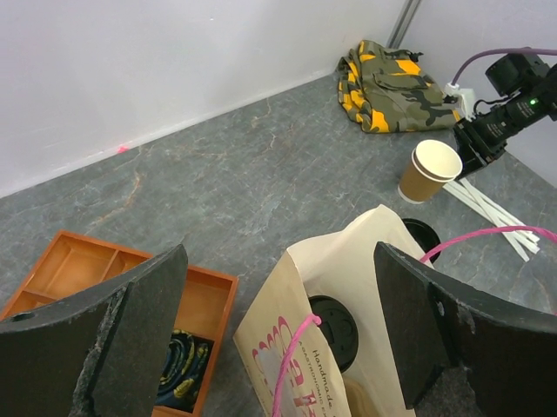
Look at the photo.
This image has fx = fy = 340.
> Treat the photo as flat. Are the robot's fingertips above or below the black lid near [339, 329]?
above
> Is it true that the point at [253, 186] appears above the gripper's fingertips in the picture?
yes
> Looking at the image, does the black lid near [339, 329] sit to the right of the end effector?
yes
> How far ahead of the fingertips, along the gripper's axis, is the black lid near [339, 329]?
6.1 cm
